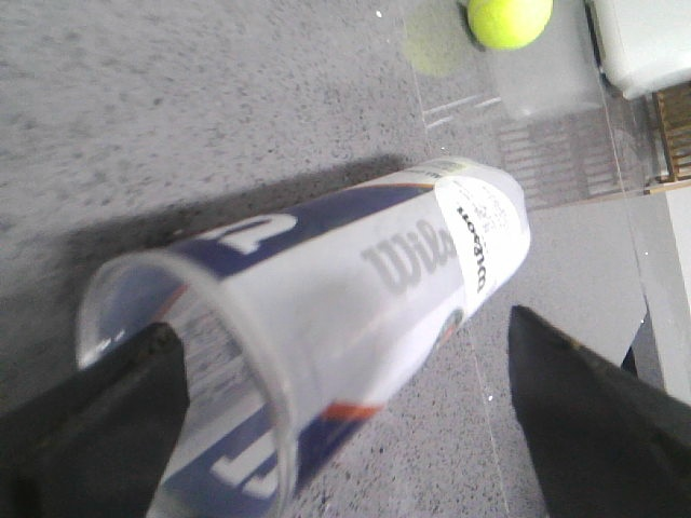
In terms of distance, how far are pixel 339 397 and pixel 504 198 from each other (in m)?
0.134

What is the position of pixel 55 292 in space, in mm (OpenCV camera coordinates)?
(-79, 16, 145)

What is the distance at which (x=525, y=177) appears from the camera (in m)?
0.462

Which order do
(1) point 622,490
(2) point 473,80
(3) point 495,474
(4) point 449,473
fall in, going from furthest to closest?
(2) point 473,80 → (3) point 495,474 → (4) point 449,473 → (1) point 622,490

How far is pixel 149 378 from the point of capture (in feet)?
0.298

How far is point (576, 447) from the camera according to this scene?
0.084m

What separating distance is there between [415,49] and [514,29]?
0.373 ft

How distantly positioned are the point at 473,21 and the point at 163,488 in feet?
1.243

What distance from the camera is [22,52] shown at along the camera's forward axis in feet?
0.485

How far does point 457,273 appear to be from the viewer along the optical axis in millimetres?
181

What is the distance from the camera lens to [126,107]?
0.559 feet

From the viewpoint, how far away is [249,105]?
214 mm

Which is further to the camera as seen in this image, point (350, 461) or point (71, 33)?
point (350, 461)

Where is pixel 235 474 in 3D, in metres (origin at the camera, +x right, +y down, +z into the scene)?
(-0.030, 0.066, 0.146)

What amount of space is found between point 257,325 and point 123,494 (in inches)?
1.55

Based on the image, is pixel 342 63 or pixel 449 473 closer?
pixel 342 63

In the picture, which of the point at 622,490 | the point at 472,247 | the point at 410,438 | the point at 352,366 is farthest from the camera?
the point at 410,438

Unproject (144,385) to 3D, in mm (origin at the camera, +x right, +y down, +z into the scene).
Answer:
(-34, 25, 89)

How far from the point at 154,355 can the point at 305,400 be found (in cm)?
3.8

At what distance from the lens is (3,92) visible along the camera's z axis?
0.142 meters

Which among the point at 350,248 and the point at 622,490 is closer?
the point at 622,490

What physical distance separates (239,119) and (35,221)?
0.287 ft

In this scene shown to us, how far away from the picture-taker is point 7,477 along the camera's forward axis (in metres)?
0.062
